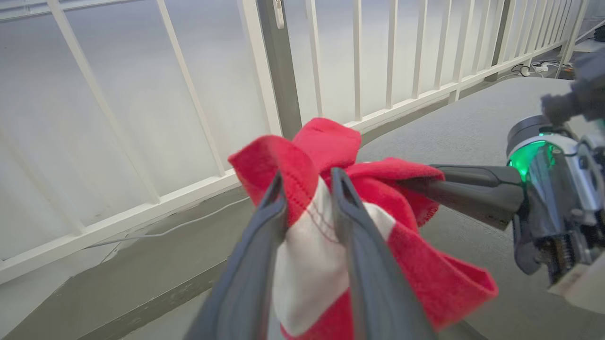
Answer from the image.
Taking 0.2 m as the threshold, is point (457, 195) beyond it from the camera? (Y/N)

N

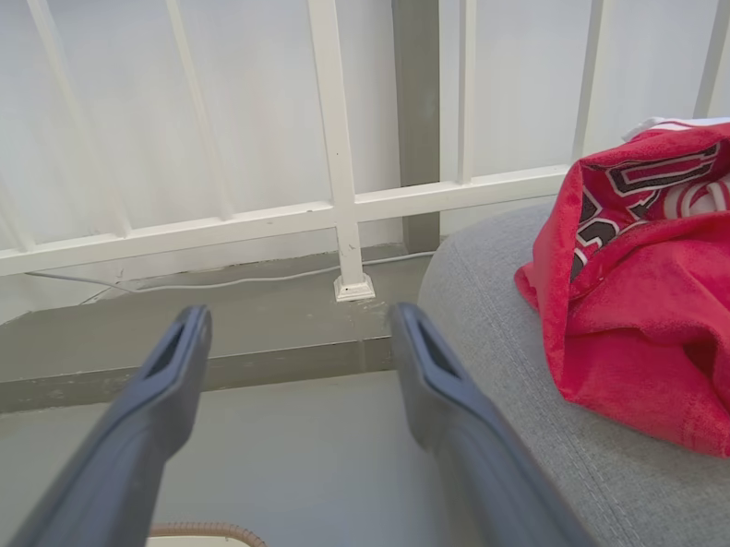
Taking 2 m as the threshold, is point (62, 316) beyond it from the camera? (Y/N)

N

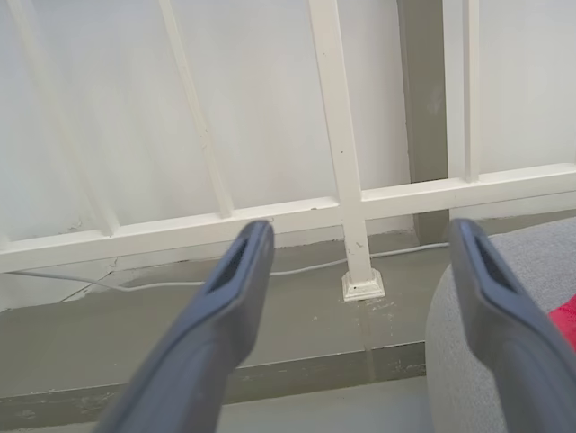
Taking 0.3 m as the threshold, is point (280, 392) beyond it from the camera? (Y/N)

Y

